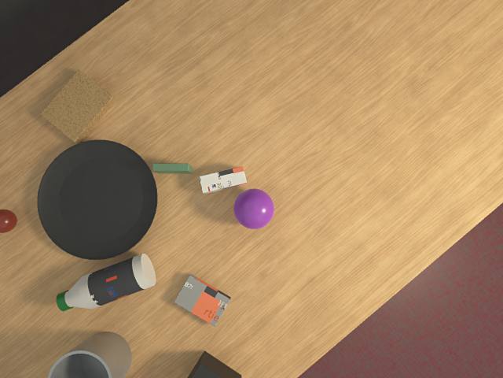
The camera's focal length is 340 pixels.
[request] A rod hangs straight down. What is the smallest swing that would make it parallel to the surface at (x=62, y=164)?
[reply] 66°
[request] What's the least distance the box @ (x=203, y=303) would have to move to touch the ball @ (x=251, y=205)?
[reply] 12 cm
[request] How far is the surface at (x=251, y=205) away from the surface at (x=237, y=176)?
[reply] 7 cm
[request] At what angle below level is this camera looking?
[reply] 86°
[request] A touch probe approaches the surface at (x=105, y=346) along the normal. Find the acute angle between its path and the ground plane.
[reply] 1°
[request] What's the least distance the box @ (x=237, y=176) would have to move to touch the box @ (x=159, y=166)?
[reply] 2 cm
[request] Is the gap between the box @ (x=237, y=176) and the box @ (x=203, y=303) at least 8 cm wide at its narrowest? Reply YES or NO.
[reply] YES
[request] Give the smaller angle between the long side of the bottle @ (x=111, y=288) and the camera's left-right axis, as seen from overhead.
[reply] 20°
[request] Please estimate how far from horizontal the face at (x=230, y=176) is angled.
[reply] 0°
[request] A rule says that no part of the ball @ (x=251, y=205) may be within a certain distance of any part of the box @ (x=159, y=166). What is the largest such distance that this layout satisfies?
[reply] 9 cm
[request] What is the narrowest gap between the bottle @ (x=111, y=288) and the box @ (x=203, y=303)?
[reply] 4 cm
